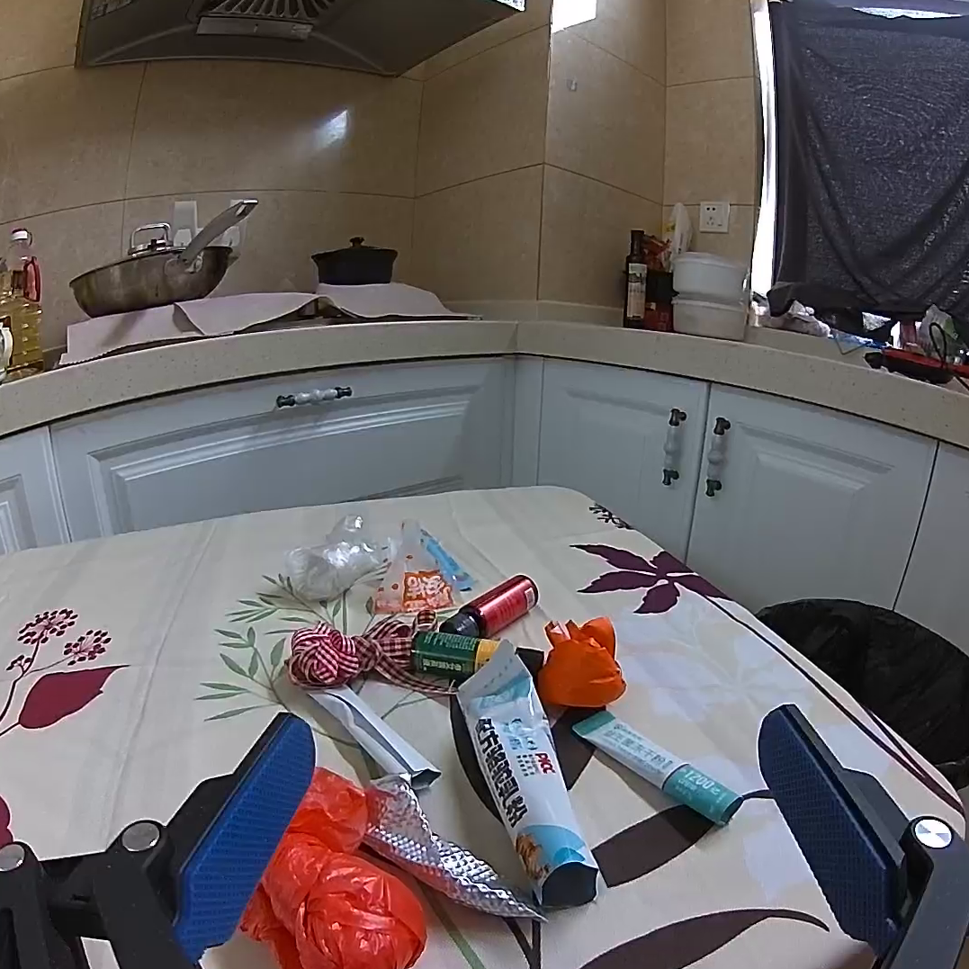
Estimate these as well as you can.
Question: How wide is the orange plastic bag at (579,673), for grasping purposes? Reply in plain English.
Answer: About 3.6 centimetres across.

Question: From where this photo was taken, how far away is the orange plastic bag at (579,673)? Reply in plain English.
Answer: About 25.7 centimetres.

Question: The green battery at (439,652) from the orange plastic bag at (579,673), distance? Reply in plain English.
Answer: Roughly 7.7 centimetres.

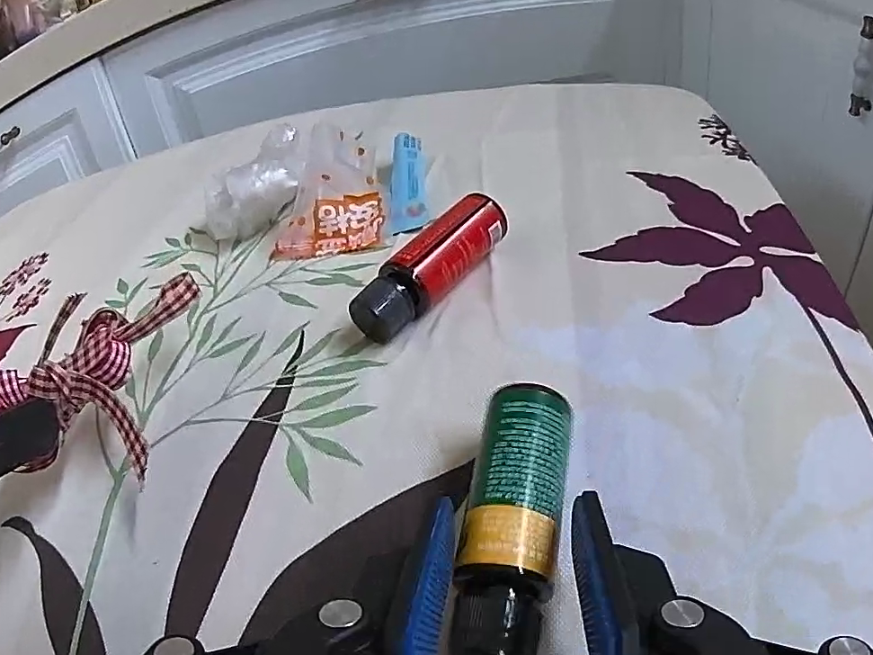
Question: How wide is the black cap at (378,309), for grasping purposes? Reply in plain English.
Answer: About 2.1 centimetres across.

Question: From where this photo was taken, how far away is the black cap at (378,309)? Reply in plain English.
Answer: About 18.2 centimetres.

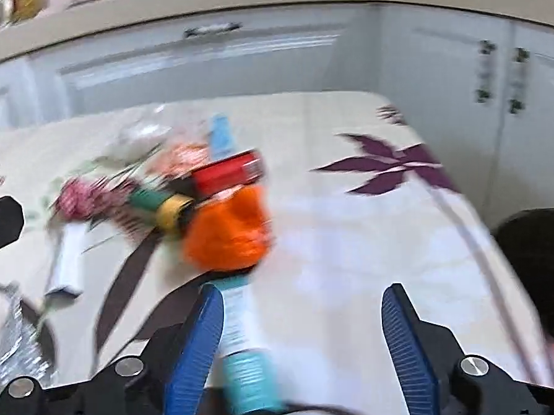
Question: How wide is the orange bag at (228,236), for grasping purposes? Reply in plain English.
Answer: About 4.7 centimetres across.

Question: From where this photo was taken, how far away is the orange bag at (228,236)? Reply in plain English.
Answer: About 18.4 centimetres.

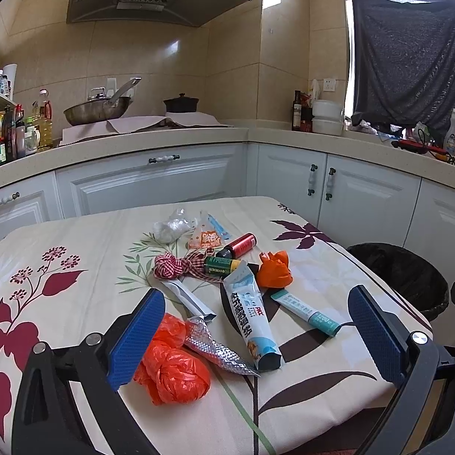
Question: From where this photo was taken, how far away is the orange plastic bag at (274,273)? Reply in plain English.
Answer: About 25.6 centimetres.

